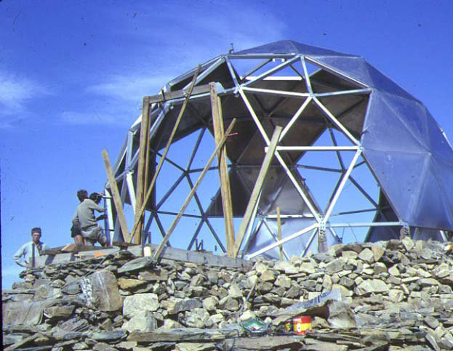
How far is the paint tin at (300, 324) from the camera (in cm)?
968.0
